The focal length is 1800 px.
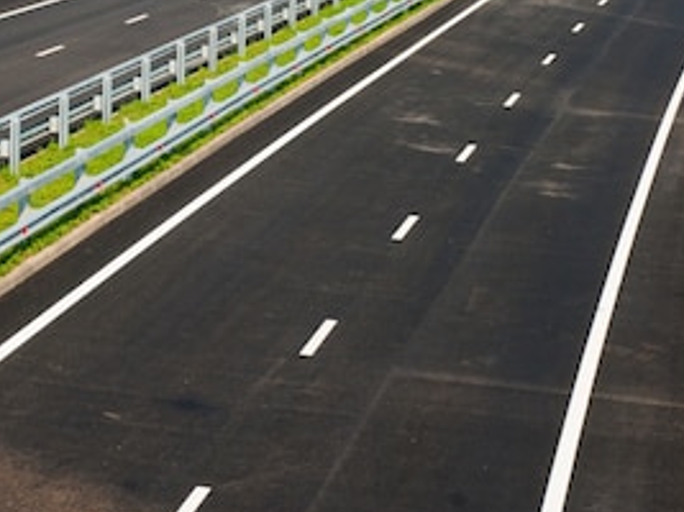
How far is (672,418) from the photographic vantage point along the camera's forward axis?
803 inches

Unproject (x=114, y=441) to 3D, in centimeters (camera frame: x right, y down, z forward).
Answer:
(-238, 194, 1867)

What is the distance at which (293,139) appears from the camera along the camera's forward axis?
34723 millimetres

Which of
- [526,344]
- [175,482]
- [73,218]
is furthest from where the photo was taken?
[73,218]

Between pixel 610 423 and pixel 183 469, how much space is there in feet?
16.4

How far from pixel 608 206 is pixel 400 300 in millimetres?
7354

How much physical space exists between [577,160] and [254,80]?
781 cm

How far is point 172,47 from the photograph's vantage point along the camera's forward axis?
128ft

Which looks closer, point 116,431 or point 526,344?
point 116,431

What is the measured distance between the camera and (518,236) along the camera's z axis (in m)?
28.1

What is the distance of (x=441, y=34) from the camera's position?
4822cm

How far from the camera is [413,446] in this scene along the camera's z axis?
1904cm

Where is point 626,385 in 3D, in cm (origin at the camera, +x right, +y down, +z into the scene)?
(331, 151, 2143)

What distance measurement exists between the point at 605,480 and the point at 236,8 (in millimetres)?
35960

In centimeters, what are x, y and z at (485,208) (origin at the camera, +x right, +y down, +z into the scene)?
(234, -78, 2975)

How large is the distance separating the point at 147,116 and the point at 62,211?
20.8ft

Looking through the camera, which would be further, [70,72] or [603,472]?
[70,72]

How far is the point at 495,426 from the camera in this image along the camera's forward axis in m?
19.8

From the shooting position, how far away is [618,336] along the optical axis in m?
23.3

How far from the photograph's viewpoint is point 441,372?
847 inches

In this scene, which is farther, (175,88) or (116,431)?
(175,88)

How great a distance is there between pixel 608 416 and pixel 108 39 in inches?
1145

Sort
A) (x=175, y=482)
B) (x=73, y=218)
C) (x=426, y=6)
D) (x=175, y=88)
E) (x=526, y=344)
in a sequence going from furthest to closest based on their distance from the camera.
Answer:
(x=426, y=6) → (x=175, y=88) → (x=73, y=218) → (x=526, y=344) → (x=175, y=482)
